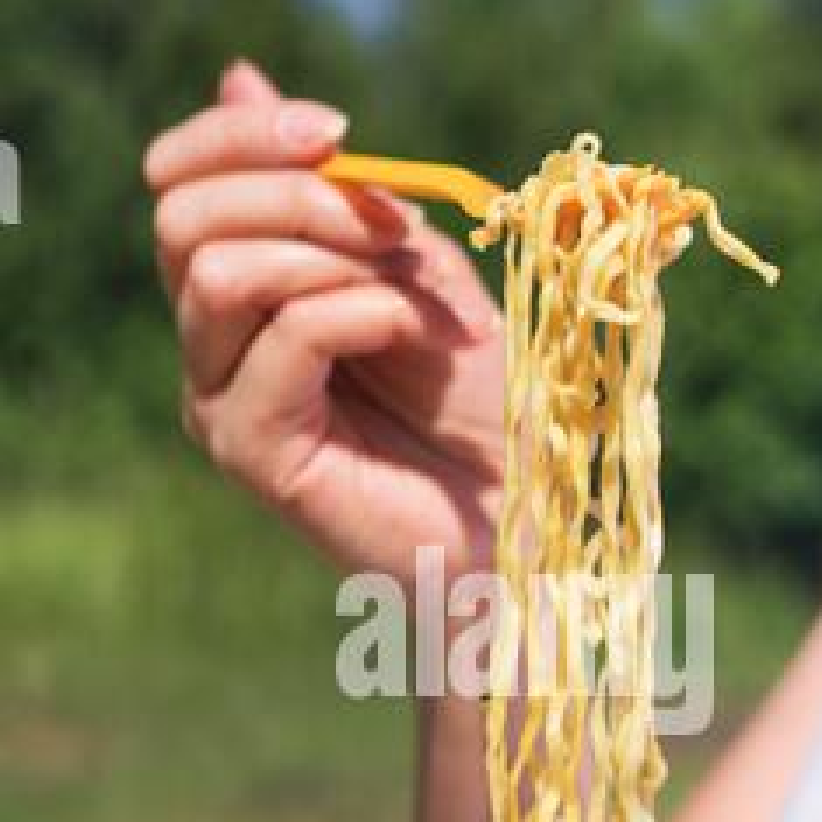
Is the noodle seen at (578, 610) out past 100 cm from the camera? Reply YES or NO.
NO.
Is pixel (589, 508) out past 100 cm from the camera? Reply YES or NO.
NO.
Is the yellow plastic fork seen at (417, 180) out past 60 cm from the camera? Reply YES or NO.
YES.
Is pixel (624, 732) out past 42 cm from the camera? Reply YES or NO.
YES.
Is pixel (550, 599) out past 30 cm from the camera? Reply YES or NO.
YES.
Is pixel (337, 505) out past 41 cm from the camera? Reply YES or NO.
YES.
